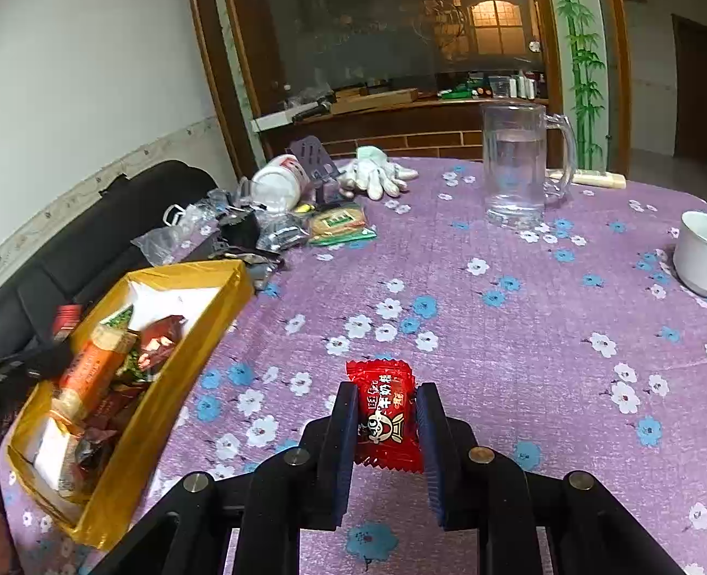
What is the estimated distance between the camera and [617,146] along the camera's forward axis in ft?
2.715

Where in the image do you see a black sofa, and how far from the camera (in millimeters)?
(102, 235), 1031 millimeters

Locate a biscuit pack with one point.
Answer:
(340, 221)

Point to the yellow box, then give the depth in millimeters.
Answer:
[174,398], 234 millimeters

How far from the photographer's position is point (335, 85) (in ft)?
4.353

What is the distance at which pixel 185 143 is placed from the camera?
1.541 meters

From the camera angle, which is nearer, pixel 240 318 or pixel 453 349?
pixel 453 349

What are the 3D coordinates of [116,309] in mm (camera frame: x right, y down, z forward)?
(-338, 26, 389)

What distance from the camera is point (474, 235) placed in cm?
36.7

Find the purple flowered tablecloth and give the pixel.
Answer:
(539, 323)

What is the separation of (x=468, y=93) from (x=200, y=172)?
1230 millimetres

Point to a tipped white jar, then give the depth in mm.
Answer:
(280,183), 516 mm

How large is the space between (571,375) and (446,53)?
1306mm

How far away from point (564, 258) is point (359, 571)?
0.334m

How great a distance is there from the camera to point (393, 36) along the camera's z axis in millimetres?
1095

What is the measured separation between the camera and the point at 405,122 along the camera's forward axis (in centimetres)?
106.8

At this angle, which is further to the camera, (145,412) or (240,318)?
(240,318)

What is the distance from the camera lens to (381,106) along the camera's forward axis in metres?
1.068

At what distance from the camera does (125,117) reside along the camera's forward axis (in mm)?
1195

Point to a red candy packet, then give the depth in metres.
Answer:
(385, 412), 0.108 metres

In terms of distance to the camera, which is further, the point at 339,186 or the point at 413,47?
the point at 413,47

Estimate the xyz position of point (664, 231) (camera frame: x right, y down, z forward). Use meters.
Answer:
(0.395, -0.081, 0.289)

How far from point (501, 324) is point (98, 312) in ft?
1.581
